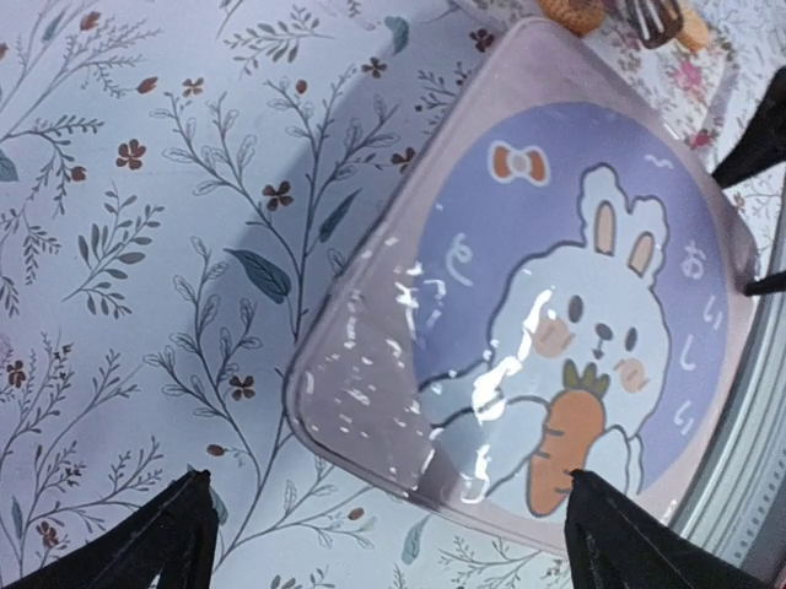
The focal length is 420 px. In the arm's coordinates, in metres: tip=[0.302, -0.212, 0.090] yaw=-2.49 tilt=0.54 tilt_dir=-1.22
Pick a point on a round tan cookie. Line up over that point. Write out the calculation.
Round tan cookie: at (580, 17)
Where the gripper would land: (377, 470)
Error right in the picture ≈ 0.132 m
Error up in the picture ≈ 0.226 m
Picture right, in the arm's axes = (cos(yaw), sin(yaw)) = (cos(-2.49), sin(-2.49)) = (-0.795, -0.606)
Picture up, in the arm's axes = (-sin(yaw), cos(yaw)) = (0.606, -0.795)
Move = error right * picture right + error up * picture up = 0.132 * (-0.795, -0.606) + 0.226 * (0.606, -0.795) = (0.032, -0.260) m
Target = tip + move = (0.302, -0.212) + (0.032, -0.260) = (0.334, -0.472) m
Length of the move = sqrt(0.032^2 + (-0.260)^2) = 0.262 m
Already lined up (within 0.02 m)? 0.262 >= 0.02, so no
